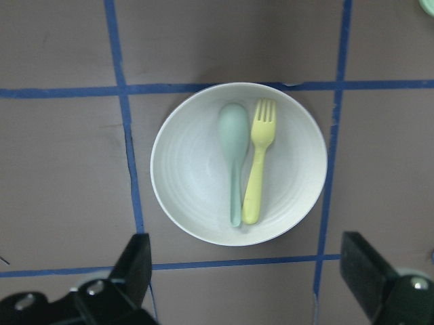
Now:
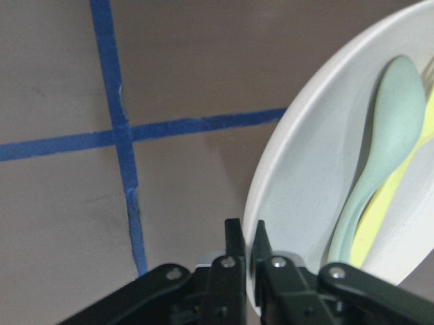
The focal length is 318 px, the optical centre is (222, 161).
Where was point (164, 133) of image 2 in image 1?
[147, 91]
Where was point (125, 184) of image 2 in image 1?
[123, 119]
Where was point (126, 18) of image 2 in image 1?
[125, 24]
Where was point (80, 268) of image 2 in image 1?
[97, 169]
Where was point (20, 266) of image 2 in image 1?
[65, 161]
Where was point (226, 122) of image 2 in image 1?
[185, 88]
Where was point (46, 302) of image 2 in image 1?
[77, 187]
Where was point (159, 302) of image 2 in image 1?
on the gripper
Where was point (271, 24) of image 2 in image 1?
[212, 28]
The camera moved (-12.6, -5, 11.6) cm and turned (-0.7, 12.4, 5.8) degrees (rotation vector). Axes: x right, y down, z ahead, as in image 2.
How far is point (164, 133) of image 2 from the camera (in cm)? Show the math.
Same point in image 1: (147, 91)
Lens distortion: small
Corrected for the turn = (147, 91) rotated by (0.7, -12.4, -5.8) degrees = (61, 93)
Parallax in x = 61 - 164 = -103 px
Pixels from centre = 61 - 222 = -161 px
Depth = (focal length * move right - pixels from centre * move ahead) / parallax = (318 * (-12.6) - (-161) * 11.6) / (-103) = (-4006.8 - (-1867.6)) / (-103) = -2139.2 / (-103) = 20.8 cm
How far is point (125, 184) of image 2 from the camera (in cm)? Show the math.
Same point in image 1: (123, 119)
Lens distortion: small
Corrected for the turn = (123, 119) rotated by (0.7, -12.4, -5.8) degrees = (36, 126)
Parallax in x = 36 - 125 = -89 px
Pixels from centre = 36 - 222 = -186 px
Depth = (focal length * move right - pixels from centre * move ahead) / parallax = (318 * (-12.6) - (-186) * 11.6) / (-89) = (-4006.8 - (-2157.6)) / (-89) = -1849.2 / (-89) = 20.8 cm
